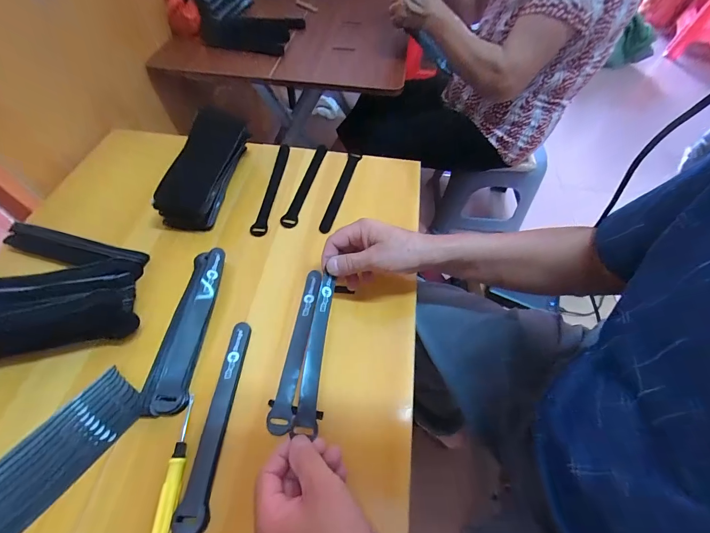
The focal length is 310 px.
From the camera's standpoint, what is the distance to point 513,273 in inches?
14.81

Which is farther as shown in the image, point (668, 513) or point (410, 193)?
point (410, 193)

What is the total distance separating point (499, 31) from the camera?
65.2 centimetres

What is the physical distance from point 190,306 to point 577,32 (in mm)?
788

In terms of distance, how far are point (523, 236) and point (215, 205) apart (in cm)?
42.7

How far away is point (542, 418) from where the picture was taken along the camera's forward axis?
0.361m

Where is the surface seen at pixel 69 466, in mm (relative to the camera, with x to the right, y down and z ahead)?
(-273, 191, 301)

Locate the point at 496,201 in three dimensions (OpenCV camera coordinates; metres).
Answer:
(0.590, -0.273, 1.314)

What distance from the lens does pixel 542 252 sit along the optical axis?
14.50 inches

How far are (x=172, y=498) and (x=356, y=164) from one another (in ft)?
1.657

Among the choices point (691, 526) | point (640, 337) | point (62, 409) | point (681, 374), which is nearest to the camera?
point (691, 526)

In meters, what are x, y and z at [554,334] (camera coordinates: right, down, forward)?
(0.289, 0.098, 0.454)

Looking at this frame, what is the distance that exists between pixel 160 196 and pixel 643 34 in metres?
2.504

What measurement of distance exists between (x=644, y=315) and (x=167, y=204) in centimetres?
54.3

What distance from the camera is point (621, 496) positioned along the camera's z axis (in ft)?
0.787

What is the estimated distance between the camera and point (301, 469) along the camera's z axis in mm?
257

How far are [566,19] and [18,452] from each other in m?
0.929

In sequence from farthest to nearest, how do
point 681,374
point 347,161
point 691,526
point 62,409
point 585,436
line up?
1. point 347,161
2. point 62,409
3. point 585,436
4. point 681,374
5. point 691,526

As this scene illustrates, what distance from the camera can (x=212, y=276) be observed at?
39.8 centimetres

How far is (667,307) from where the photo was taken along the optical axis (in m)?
0.239

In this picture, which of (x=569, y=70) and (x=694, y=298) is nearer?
(x=694, y=298)

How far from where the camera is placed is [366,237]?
36.6 centimetres

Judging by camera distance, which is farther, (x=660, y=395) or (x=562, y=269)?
(x=562, y=269)
